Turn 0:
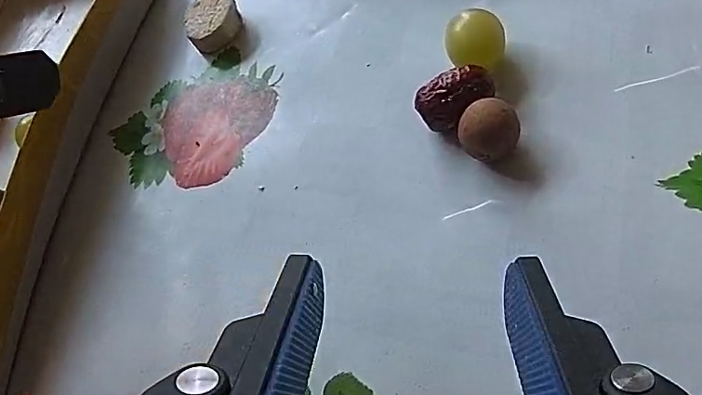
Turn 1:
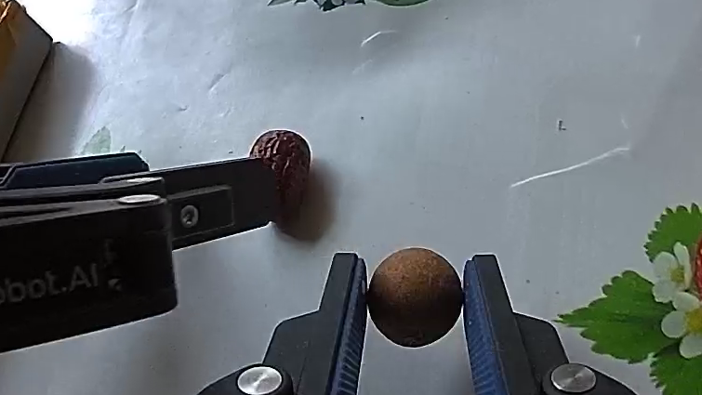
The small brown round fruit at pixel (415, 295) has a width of 2.1 centimeters.
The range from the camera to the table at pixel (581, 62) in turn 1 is 17.6 centimeters.
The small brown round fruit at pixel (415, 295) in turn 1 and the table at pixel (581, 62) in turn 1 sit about 9.9 centimeters from each other.
